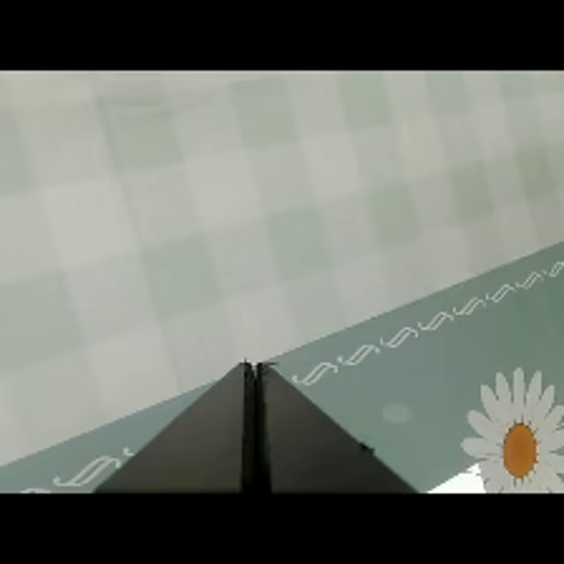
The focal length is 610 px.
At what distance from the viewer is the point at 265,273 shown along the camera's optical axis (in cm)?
34.3

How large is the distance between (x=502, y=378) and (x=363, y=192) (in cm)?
17.2

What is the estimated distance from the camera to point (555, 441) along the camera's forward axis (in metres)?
0.46

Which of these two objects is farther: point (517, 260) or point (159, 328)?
point (517, 260)

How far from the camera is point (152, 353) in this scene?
0.31 m

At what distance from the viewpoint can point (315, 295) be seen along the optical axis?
1.177ft

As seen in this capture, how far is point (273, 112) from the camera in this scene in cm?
35.3

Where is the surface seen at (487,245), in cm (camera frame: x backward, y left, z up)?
(-43.6, -16.2, 3.3)

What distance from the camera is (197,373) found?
31.8cm

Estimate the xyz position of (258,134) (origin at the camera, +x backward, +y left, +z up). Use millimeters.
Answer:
(-347, 3, 90)

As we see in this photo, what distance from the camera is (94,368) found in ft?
0.96

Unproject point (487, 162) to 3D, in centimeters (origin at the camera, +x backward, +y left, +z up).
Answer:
(-44.2, -16.4, 9.5)

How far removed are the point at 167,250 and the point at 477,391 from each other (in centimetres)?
24.1

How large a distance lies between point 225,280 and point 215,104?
0.321ft

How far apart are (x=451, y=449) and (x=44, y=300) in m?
0.28

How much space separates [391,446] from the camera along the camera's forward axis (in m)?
0.38

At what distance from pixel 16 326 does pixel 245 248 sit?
0.13 m

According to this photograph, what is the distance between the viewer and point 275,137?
35.3 centimetres

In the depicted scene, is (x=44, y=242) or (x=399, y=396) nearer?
(x=44, y=242)

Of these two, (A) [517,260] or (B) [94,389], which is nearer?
(B) [94,389]

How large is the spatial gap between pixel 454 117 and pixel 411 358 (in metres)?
0.18
